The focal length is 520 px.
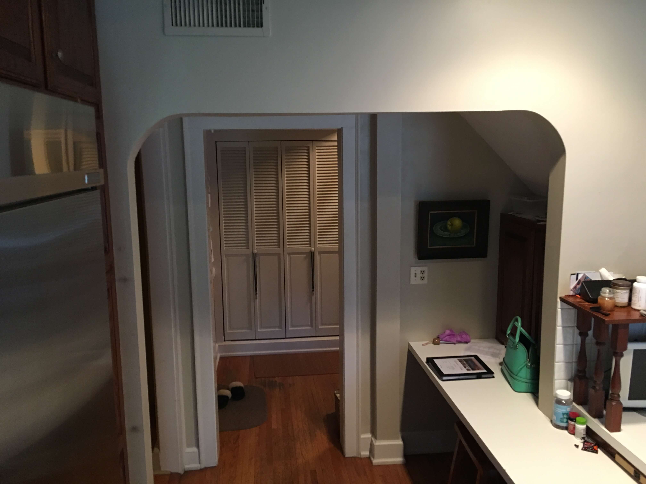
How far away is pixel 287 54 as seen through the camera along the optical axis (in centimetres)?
165

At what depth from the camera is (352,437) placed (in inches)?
125

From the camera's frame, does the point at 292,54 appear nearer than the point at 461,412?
Yes

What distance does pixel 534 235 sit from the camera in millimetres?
2572

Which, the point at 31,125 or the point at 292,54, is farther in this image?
the point at 292,54

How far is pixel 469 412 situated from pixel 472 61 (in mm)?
1422

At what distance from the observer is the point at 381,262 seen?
291cm

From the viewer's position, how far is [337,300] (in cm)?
485

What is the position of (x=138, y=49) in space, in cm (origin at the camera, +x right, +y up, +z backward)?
(-57, 60, -160)

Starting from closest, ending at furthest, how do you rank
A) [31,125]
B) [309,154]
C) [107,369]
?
1. [31,125]
2. [107,369]
3. [309,154]

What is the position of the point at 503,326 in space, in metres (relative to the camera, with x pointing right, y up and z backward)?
(1.04, -0.49, -2.99)

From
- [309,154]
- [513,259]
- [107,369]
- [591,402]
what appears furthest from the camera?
[309,154]

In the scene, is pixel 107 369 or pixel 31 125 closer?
pixel 31 125

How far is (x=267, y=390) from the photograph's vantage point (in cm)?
412

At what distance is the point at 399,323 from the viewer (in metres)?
3.01

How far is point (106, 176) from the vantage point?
5.31ft

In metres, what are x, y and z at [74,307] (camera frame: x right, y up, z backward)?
(-0.62, -0.16, -1.28)

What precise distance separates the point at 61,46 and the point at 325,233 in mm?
3455

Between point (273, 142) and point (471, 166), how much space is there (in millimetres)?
2032

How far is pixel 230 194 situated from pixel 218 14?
2936 mm

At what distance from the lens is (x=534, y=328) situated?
260 cm

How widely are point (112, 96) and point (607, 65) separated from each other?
167 cm

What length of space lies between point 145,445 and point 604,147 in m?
1.93
